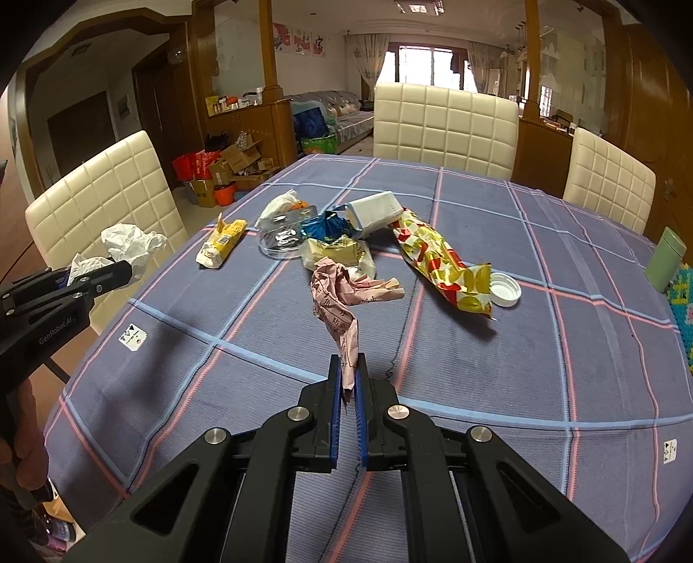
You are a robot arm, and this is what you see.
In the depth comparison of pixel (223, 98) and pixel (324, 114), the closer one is pixel (223, 98).
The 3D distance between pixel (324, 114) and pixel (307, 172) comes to 2.505 m.
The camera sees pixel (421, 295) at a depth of 0.248 m.
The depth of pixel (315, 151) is 2.401 m.
